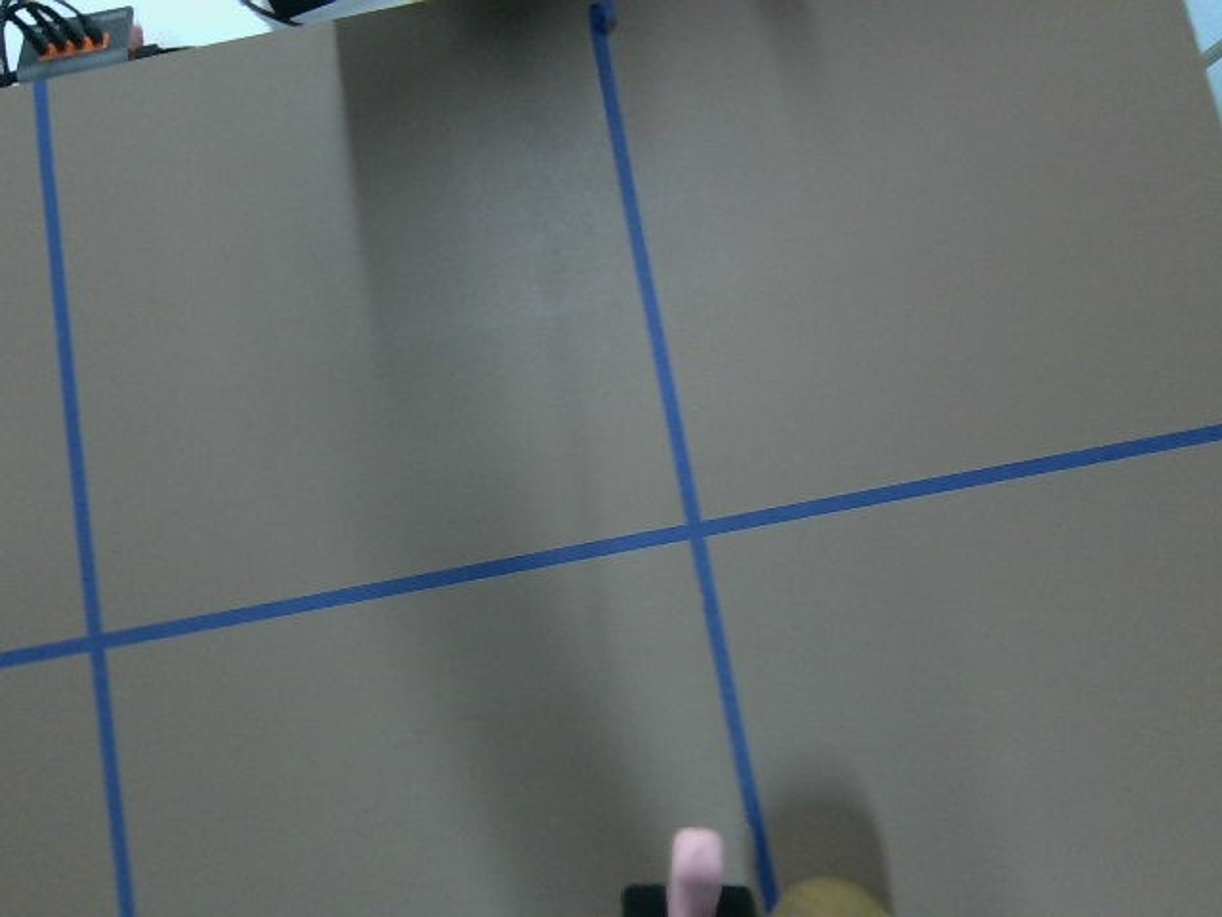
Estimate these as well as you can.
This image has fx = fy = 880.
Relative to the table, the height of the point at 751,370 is zero centimetres.
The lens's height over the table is fifty-seven centimetres.
